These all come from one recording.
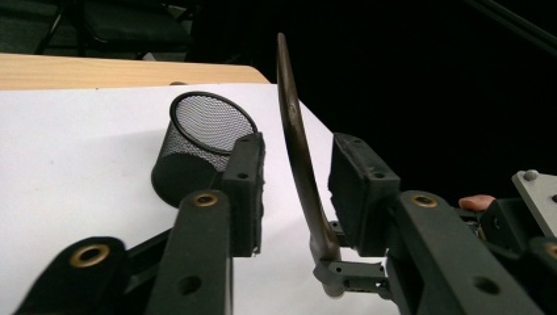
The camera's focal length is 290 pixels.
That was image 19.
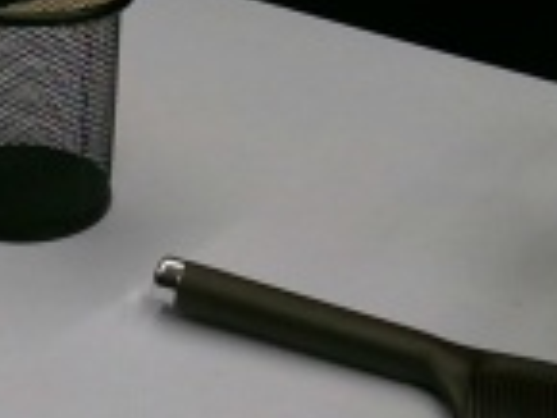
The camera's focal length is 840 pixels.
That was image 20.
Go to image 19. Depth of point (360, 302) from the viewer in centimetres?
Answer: Approx. 33.9 cm.
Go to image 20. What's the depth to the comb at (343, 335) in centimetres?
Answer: Approx. 30.3 cm.
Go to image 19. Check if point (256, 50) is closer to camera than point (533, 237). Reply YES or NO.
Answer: NO.
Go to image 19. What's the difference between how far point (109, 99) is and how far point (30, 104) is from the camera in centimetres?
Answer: Approx. 6.1 cm.
